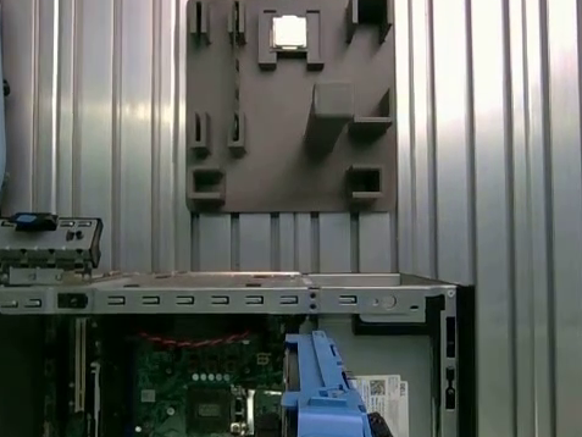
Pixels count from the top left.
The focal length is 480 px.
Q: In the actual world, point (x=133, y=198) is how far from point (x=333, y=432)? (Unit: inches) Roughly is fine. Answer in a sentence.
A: It's about 16 in.
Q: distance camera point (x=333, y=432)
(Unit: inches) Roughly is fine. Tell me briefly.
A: Close to 5 in.
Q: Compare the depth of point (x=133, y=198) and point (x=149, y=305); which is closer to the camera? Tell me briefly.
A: Looks like point (x=149, y=305).
